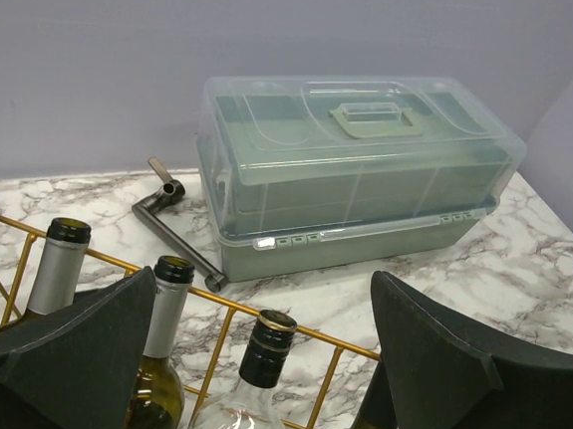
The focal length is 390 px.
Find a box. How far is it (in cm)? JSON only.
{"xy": [327, 171], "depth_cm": 42.9}
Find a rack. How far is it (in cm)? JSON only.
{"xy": [34, 235], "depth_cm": 30.3}
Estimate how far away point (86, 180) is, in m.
0.63
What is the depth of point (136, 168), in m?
0.66
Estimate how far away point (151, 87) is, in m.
0.57
